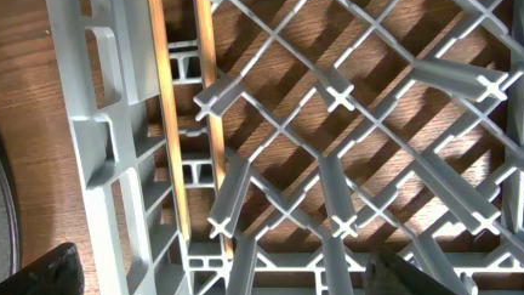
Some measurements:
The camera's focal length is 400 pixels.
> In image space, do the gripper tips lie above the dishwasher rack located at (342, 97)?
no
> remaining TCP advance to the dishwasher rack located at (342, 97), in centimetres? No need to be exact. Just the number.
7
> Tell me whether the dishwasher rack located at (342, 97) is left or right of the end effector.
right
